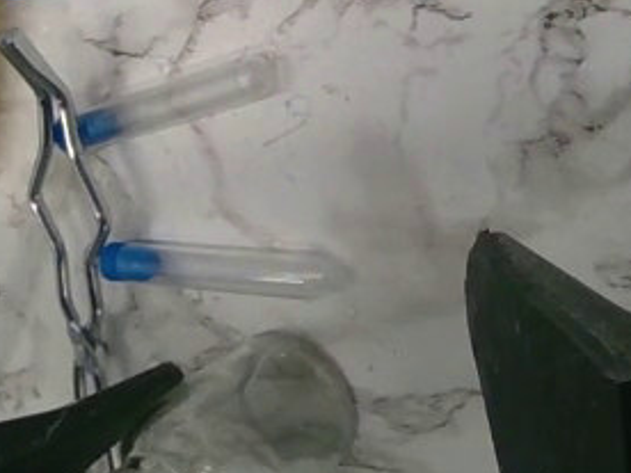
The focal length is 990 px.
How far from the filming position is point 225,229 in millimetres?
298

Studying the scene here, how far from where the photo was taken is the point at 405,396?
0.929 feet

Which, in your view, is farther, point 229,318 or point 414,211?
point 229,318

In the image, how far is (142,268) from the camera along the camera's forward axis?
0.313 m

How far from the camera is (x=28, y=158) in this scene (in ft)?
1.104

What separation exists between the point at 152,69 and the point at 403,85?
0.085 m

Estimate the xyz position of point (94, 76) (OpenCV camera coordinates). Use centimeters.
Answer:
(-7.0, -5.1, 30.7)

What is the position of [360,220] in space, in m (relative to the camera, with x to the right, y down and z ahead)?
(0.011, -0.005, 0.269)

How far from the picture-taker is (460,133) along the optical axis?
24.2cm

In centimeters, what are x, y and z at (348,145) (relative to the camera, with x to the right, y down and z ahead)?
(0.8, -2.4, 26.2)

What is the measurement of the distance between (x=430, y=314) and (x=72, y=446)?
9.8 centimetres

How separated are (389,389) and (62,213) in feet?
0.426

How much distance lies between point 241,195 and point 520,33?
0.100 meters

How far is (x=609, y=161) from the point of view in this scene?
0.225 meters

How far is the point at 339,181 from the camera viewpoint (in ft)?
0.878

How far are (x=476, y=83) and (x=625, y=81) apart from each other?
0.034m

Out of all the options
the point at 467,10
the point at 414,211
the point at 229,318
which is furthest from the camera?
the point at 229,318

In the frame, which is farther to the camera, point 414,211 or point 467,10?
point 414,211

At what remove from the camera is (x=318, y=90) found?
0.260 meters

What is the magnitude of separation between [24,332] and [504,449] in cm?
28.0

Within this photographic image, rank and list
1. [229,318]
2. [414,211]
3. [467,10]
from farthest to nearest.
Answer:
[229,318], [414,211], [467,10]

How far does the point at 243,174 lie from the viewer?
285 mm
